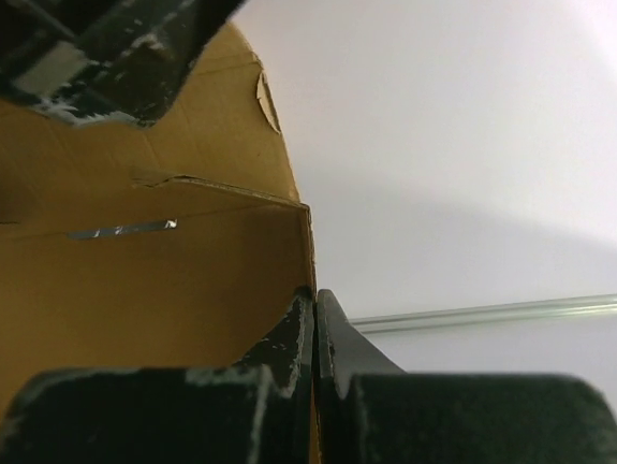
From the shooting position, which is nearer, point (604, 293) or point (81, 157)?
point (81, 157)

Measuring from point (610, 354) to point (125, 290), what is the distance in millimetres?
945

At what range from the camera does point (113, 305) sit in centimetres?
21.1

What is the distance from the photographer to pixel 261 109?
0.166 m

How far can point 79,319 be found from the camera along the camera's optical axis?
0.215 m

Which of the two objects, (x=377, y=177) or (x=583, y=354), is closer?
(x=377, y=177)

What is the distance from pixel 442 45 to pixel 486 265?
417mm

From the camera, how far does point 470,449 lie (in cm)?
2.9

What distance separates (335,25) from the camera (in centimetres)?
56.6

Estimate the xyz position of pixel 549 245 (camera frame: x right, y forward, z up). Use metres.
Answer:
(0.441, 0.752, -0.024)

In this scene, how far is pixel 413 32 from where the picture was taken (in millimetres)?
563

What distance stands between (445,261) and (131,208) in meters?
0.695

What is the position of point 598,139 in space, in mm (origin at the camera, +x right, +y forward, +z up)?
(446, 633, 143)

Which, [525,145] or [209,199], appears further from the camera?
[525,145]

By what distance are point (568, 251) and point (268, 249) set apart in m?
0.756

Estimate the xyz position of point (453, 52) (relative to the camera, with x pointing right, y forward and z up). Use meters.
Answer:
(0.199, 0.573, 0.246)

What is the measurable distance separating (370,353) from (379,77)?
0.577 m

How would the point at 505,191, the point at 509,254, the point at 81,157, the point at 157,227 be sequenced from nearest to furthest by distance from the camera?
the point at 81,157 → the point at 157,227 → the point at 505,191 → the point at 509,254

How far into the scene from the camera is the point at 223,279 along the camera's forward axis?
0.196 metres

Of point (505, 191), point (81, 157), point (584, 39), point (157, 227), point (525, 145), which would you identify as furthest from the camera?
point (505, 191)

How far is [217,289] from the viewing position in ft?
0.649

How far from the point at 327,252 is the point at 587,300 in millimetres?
517

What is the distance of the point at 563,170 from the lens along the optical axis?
2.185 feet
